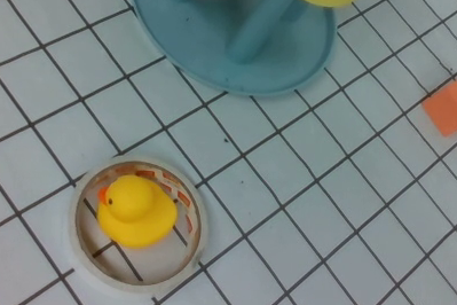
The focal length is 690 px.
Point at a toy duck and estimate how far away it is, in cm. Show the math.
Position in the image: (135, 214)
Edges: (108, 186), (161, 239)
Apparent span = sqrt((161 - 108)^2 + (239 - 186)^2) = 75 px
True span ≈ 5.0 cm
Distance = focal length * true span / apparent span = 690 * 5.0 / 75 = 46.0 cm
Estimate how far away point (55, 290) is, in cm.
42.6
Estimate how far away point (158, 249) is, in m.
0.460
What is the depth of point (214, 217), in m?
0.490
